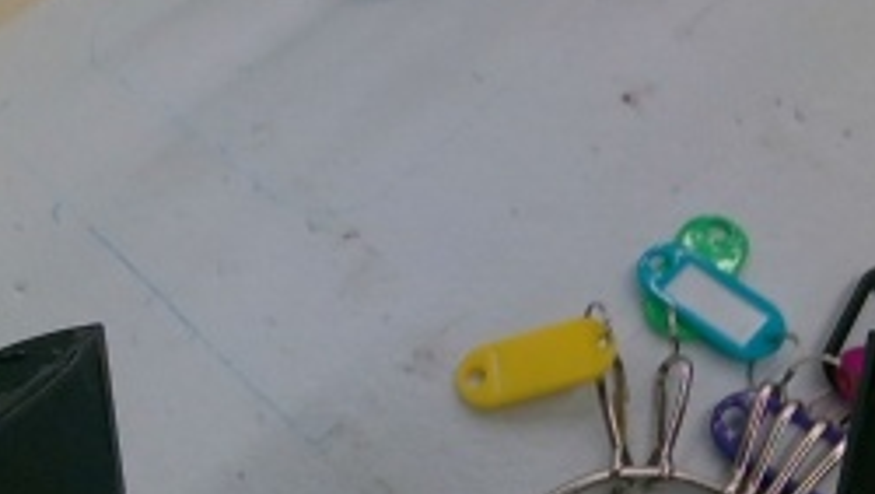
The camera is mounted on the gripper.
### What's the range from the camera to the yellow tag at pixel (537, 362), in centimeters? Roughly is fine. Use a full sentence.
The range from the camera to the yellow tag at pixel (537, 362) is 23 centimeters.

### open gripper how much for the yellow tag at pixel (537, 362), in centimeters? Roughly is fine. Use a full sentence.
A gripper closing on the yellow tag at pixel (537, 362) needs an opening of about 2 centimeters.

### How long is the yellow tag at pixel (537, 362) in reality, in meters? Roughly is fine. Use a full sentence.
Taking its longest dimension, the yellow tag at pixel (537, 362) measures about 0.05 meters.

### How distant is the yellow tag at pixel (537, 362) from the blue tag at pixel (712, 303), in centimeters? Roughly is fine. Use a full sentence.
Measured point to point, the blue tag at pixel (712, 303) and the yellow tag at pixel (537, 362) are 6 centimeters apart.

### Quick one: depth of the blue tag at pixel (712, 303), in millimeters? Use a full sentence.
Relative to the camera, the blue tag at pixel (712, 303) sits at a depth of 231 millimeters.

